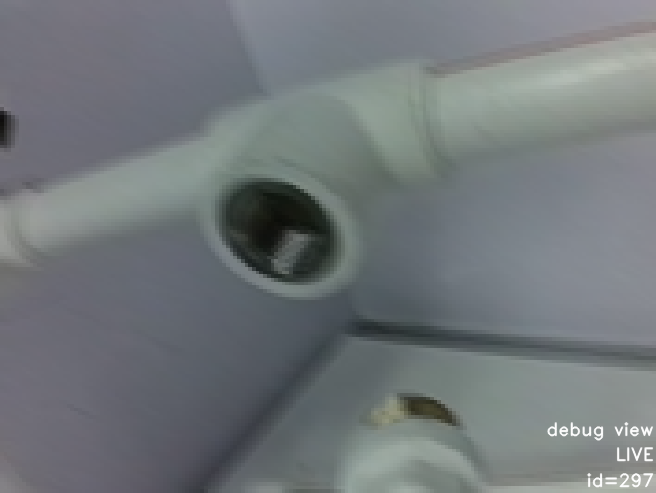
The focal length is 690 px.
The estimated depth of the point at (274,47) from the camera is 708 millimetres.
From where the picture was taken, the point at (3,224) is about 226 millimetres away.
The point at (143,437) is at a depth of 643 millimetres.
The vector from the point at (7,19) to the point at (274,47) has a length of 283 millimetres.
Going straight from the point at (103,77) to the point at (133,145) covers 70 millimetres.
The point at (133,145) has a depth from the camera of 629 millimetres.
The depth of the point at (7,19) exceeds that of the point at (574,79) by 382 millimetres.
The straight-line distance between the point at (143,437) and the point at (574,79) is 593 millimetres.
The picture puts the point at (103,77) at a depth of 602 millimetres.
